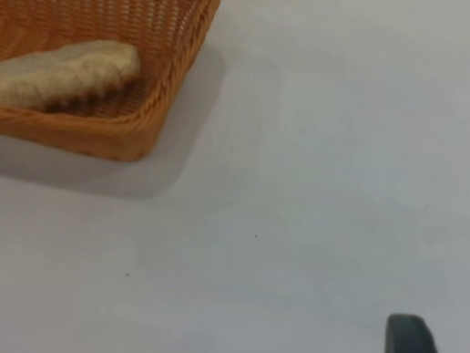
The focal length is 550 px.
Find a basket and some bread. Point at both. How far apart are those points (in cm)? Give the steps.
Basket: at (101, 135), depth ≈ 41.1 cm
Bread: at (67, 73), depth ≈ 48.0 cm
Offset across the image ≈ 8.1 cm
Depth offset = 48.0 - 41.1 = 6.9 cm
Total distance = √(offset across the image² + depth offset²) = √(8.1² + 6.9²) = 10.6 cm
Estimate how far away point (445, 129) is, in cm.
55.6
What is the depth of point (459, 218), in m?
0.51
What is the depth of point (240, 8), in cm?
61.5
